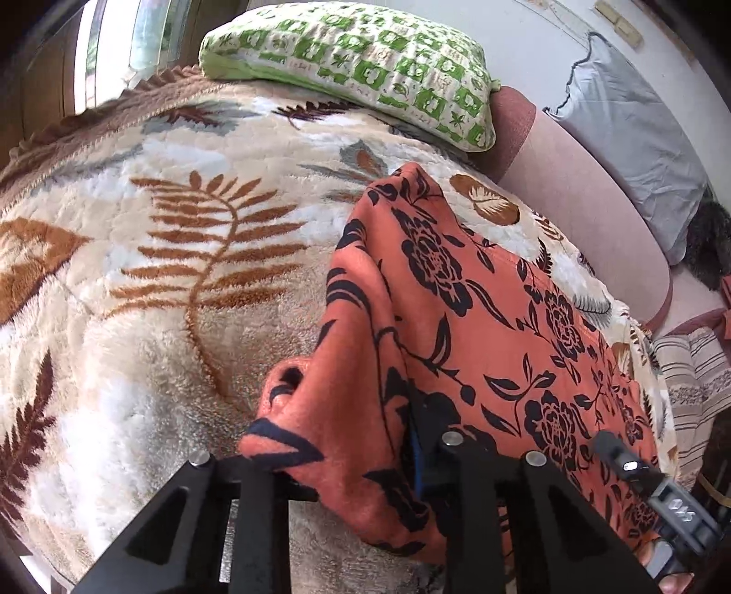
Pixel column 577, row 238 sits 461 millimeters from the camera.
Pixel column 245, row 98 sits 273 millimeters from the camera.
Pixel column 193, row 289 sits 110 millimeters from the camera.
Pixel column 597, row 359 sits 228 millimeters from the camera.
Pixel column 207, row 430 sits 83 millimeters from the camera.
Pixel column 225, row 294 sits 118 millimeters from the camera.
